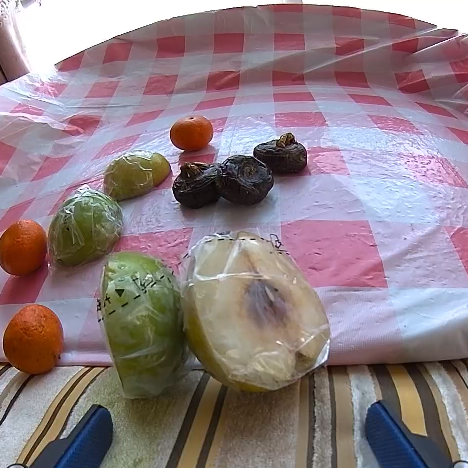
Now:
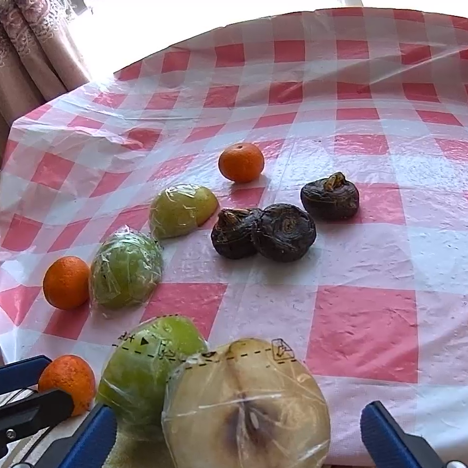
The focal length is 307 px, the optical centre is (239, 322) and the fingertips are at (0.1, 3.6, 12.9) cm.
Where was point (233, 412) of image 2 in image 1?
[250, 284]
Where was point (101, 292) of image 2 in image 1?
[63, 247]
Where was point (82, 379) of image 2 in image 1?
[52, 326]
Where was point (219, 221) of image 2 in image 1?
[181, 174]
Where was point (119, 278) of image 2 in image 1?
[83, 229]
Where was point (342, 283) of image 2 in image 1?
[302, 218]
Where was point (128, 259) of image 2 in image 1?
[93, 211]
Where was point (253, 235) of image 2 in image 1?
[219, 180]
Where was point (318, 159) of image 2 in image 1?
[261, 131]
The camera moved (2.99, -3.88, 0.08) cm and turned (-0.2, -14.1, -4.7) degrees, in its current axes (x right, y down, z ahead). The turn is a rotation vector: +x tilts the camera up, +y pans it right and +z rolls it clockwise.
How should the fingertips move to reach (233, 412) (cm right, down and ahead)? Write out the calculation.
Match in image 1: (250, 284)
Lens distortion: small
Without the rotation = (250, 284) rotated by (0.2, 14.1, 4.7) degrees = (331, 286)
Disparity in y = 286 - 412 = -126 px
Pixels from centre = 286 - 322 = -36 px
Depth = (focal length * move down - pixels from centre * move ahead) / disparity = (307 * (-3.88) - (-36) * 0.08) / (-126) = (-1191.16 - (-2.88)) / (-126) = -1188.28 / (-126) = 9.4 cm
Right of the camera = (x - centre x) * depth / focal length = (233 - 239) * 9.4 / 307 = -0.2 cm
Down from the camera = (y - centre y) * depth / focal length = (412 - 322) * 9.4 / 307 = 2.8 cm
From the fingertips = (right, down, depth) - fingertips = (-0.2, 2.8, 9.4) - (0.1, 3.6, 12.9) = (-0.3, -0.8, -3.5) cm
Is that point where the fingertips would close? maybe
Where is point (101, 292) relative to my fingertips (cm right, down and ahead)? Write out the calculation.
Match in image 1: (63, 247)
Lens distortion: too large to triangulate
Depth: about 20.2 cm
Right of the camera: about -9.8 cm
Down from the camera: about -2.1 cm
From the fingertips = (right, down, depth) - fingertips = (-9.8, -2.1, 20.2) - (0.1, 3.6, 12.9) = (-9.9, -5.7, 7.3) cm
Is that point where the fingertips would close? no
